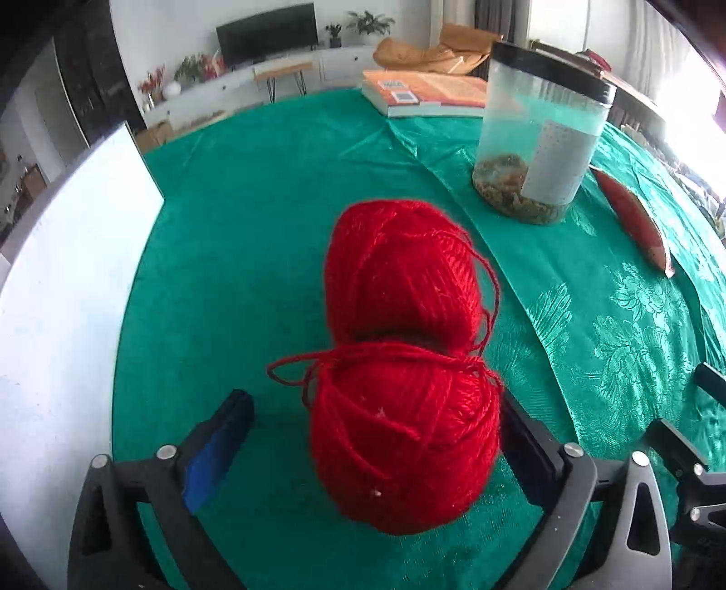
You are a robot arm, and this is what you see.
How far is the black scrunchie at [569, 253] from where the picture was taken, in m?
This photo doesn't show any black scrunchie.
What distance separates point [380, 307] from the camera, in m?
Its depth is about 0.081 m.
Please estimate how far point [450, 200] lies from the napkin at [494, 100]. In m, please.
I can't answer that: there isn't a napkin in the photo.
